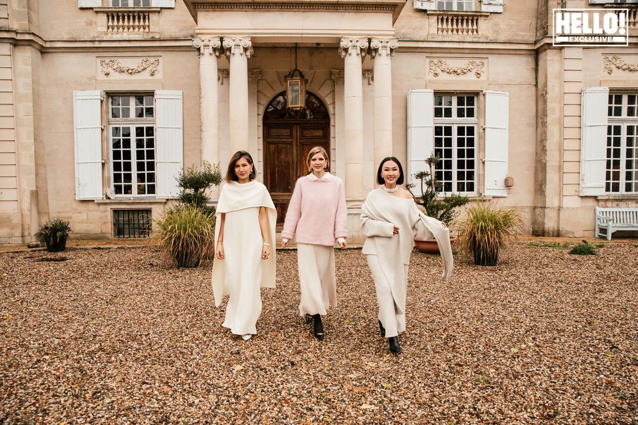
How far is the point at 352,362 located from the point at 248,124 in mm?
7975

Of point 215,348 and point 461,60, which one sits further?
point 461,60

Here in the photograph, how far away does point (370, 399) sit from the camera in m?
2.65

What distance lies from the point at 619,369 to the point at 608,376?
0.19 meters

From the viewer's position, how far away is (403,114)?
10.6m

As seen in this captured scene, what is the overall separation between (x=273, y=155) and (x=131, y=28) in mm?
4416

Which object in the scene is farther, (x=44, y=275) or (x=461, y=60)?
(x=461, y=60)

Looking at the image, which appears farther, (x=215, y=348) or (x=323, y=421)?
(x=215, y=348)

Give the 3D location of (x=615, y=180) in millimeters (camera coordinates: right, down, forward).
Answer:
(7358, -797, 10781)

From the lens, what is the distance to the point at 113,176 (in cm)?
1049

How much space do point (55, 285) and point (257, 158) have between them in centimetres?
558

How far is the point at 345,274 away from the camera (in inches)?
251

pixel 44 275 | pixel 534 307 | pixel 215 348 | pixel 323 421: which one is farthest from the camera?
pixel 44 275

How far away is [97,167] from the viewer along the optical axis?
33.6 feet

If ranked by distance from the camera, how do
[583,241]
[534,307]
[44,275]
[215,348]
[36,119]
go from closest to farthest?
[215,348] < [534,307] < [44,275] < [583,241] < [36,119]

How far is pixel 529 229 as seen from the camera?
10.9 metres

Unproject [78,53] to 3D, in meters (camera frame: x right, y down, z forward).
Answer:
(-5.66, -3.72, 10.20)

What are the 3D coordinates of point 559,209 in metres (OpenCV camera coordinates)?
(5.75, -0.07, 10.36)

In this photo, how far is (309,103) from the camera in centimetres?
1069

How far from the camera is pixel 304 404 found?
102 inches

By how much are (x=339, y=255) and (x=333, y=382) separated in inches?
202

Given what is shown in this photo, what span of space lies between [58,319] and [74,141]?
24.0 ft

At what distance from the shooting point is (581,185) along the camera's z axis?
1034cm
